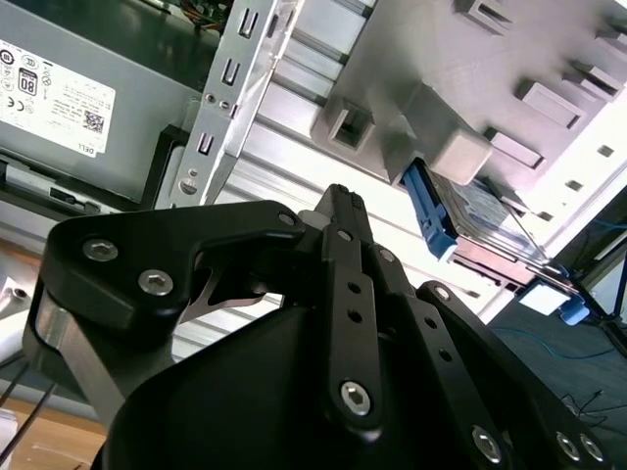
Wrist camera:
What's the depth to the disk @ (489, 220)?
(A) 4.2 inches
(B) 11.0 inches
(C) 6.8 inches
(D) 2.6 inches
B

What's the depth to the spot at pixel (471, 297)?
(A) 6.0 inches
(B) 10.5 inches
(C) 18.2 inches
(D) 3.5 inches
C

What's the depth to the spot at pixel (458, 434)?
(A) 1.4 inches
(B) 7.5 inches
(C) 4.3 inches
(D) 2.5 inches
D

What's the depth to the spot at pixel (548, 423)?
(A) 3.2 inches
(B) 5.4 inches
A

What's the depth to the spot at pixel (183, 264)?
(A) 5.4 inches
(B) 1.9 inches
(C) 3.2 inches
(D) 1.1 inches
C

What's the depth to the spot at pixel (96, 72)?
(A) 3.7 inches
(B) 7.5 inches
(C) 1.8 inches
B

